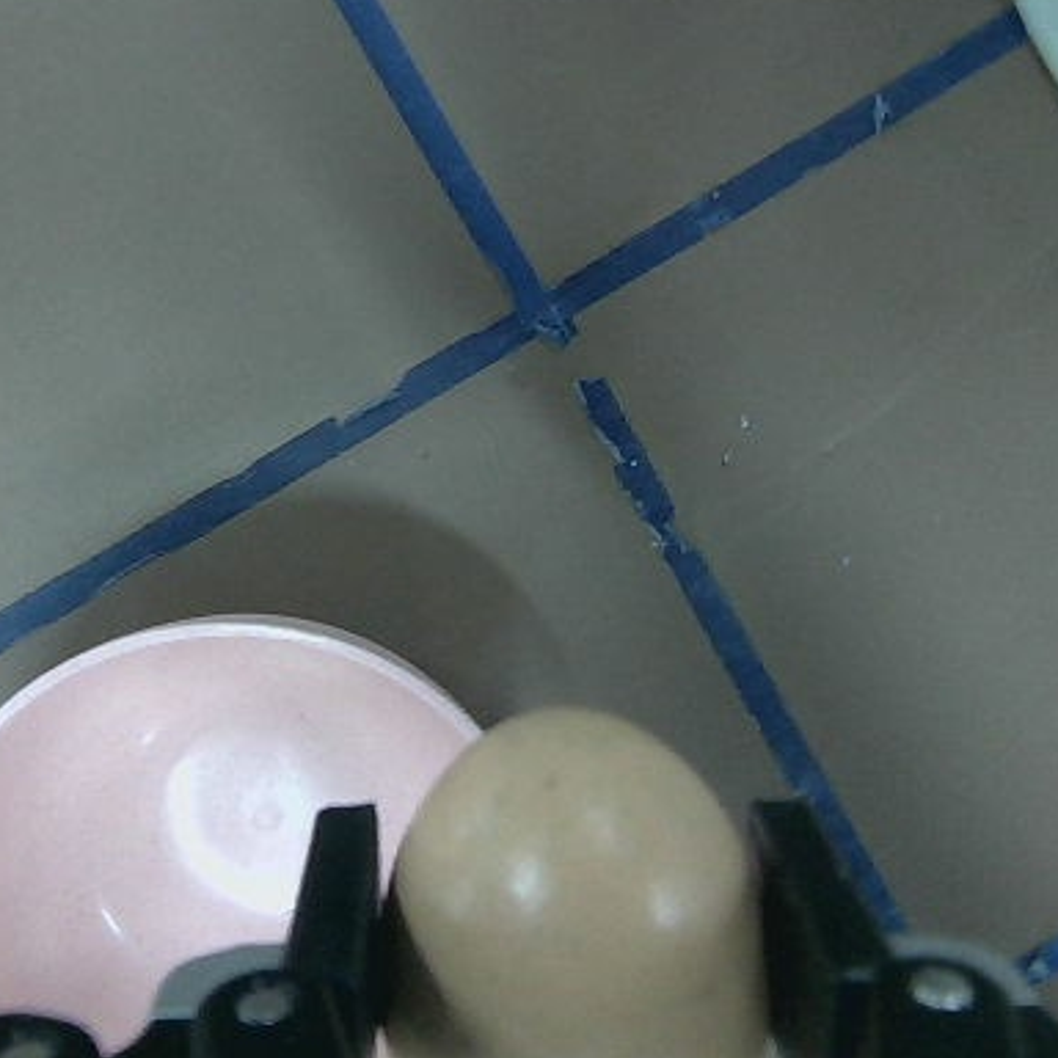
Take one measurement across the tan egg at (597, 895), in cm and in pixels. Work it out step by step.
Actual size ≈ 4.3 cm
Edge pixels: (395, 895), (753, 895)
Size in pixels = 753 - 395 = 358 px
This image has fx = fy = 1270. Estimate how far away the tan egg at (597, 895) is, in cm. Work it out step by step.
Distance from the camera = focal length * actual size / size in pixels = 1270 * 4.3 / 358 = 15.3 cm
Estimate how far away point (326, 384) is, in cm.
35.0
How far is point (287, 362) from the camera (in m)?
0.35
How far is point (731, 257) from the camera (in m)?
0.35
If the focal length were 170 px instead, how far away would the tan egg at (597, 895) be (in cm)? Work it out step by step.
Distance from the camera = focal length * actual size / size in pixels = 170 * 4.3 / 358 = 2.0 cm
